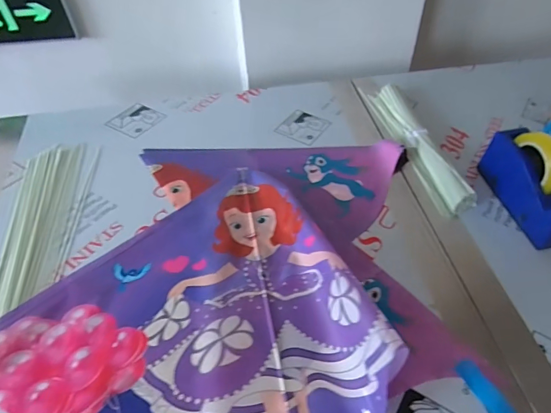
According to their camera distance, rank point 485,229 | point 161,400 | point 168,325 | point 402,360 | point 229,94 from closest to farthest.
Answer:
point 402,360 → point 161,400 → point 168,325 → point 485,229 → point 229,94

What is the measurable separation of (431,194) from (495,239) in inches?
5.35

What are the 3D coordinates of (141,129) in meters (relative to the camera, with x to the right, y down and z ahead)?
(-0.281, -0.163, 0.860)

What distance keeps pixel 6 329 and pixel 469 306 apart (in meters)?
0.649

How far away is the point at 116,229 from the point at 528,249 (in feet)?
2.309

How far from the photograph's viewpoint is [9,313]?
0.586m

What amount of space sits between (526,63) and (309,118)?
67.7 centimetres

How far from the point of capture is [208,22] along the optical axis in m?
1.047

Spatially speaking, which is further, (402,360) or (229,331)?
(229,331)

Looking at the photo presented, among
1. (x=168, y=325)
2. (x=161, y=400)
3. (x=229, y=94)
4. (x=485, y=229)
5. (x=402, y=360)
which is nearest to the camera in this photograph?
(x=402, y=360)

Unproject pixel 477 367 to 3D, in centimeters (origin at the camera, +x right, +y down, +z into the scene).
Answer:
(27.1, 21.5, 50.3)

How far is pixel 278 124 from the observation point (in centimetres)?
86.4

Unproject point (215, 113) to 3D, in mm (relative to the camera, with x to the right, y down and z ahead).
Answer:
(-132, -208, 890)

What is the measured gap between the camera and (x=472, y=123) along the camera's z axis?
2.866 feet

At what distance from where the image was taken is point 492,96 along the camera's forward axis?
938 millimetres

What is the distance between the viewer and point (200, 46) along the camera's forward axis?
108.3 cm

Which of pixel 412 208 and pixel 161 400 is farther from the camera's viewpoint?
pixel 412 208

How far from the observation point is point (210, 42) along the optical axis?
1.080 meters

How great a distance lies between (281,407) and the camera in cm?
48.9

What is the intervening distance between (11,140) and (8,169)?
0.086 meters

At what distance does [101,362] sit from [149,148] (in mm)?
431

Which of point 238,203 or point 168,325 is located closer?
point 168,325

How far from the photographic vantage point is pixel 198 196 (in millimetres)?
726
